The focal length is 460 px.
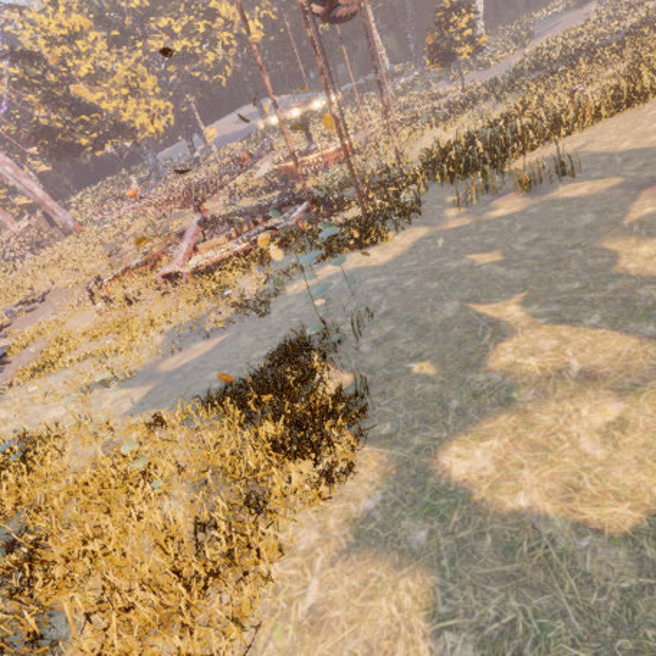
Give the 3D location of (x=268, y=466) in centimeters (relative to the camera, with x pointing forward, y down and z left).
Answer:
(720, 221, 92)

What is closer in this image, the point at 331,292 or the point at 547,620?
the point at 547,620

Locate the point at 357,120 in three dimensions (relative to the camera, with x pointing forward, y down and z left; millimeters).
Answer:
(55261, -23656, -3662)

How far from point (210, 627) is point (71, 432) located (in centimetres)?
782

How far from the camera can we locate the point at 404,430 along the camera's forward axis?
22.5 ft

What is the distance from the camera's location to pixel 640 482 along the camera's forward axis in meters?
4.69

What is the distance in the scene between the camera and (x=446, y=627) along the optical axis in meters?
4.14

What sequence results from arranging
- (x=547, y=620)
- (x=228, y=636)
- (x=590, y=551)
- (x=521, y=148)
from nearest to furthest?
(x=547, y=620) → (x=590, y=551) → (x=228, y=636) → (x=521, y=148)

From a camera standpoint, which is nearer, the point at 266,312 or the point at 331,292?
the point at 331,292

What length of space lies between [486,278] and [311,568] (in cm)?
757

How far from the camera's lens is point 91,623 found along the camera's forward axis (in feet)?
19.2

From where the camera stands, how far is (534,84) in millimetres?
31387

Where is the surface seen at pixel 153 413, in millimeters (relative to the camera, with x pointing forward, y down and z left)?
(10483, 1947, 3840)

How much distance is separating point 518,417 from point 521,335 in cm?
220

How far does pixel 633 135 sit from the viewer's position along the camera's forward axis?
613 inches

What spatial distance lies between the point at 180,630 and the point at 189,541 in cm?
105

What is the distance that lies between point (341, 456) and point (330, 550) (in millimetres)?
1460

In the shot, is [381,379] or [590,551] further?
[381,379]

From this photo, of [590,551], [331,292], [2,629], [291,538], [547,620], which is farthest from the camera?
[331,292]

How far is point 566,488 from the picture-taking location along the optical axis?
4.97 m

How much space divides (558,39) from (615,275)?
42.9 meters

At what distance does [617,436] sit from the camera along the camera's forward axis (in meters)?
5.34

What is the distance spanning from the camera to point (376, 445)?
22.3 feet
